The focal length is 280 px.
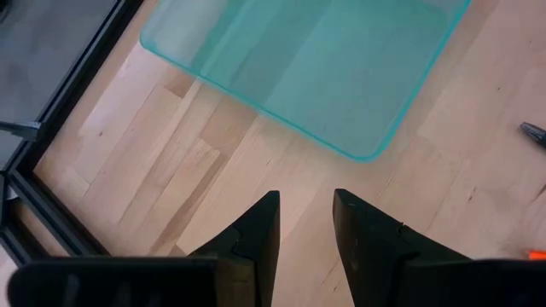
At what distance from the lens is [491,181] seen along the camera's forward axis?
0.720ft

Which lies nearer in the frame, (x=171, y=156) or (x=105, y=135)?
(x=171, y=156)

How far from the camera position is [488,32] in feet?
0.795

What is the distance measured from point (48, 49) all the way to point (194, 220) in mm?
357

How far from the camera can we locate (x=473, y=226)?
217 millimetres

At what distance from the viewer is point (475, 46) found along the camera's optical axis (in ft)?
0.798

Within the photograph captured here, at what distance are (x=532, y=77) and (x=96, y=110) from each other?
18.36 inches

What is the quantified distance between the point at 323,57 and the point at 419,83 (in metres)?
0.095

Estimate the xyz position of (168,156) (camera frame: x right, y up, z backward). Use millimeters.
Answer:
(-121, 0, -313)

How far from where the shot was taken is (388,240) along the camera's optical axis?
6.4 cm

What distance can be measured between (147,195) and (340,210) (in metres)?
0.277

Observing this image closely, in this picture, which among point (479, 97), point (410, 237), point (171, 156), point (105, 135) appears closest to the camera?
point (410, 237)

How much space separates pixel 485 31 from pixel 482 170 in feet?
0.411

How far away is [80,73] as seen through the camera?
0.362 meters

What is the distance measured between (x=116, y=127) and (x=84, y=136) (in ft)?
0.169

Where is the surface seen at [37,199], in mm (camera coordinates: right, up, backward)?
(-290, -53, -331)

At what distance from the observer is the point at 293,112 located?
0.919ft

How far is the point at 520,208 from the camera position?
210 mm

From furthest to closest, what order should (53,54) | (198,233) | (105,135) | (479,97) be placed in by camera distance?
(53,54) > (105,135) > (198,233) > (479,97)

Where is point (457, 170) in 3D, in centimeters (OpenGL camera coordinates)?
(15.2, -1.2, -22.8)

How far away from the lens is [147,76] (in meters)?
0.345

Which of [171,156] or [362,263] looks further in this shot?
[171,156]

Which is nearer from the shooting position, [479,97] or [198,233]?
[479,97]
